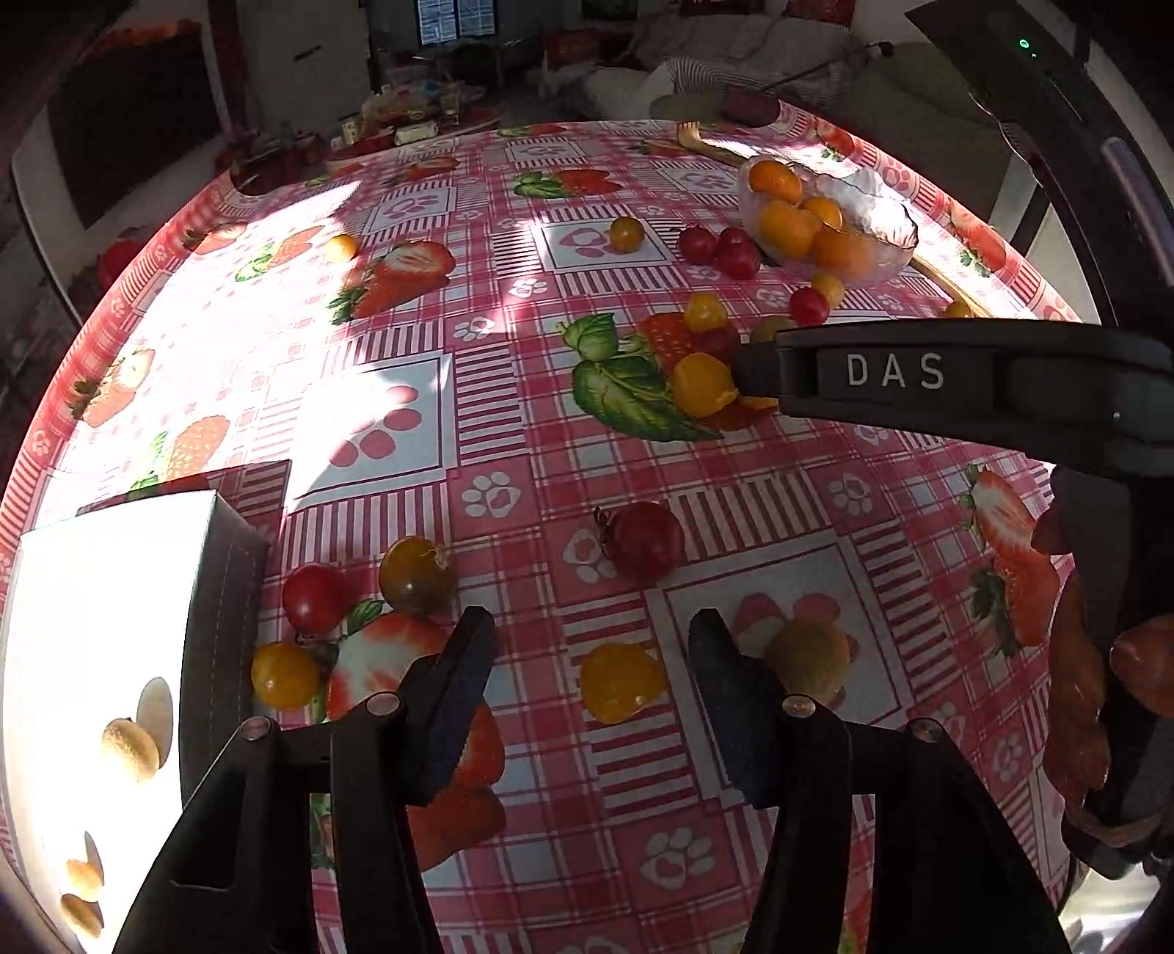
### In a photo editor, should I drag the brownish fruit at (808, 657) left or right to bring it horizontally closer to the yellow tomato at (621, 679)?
left

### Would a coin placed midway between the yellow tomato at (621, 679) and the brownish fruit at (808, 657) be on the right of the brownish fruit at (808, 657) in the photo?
no

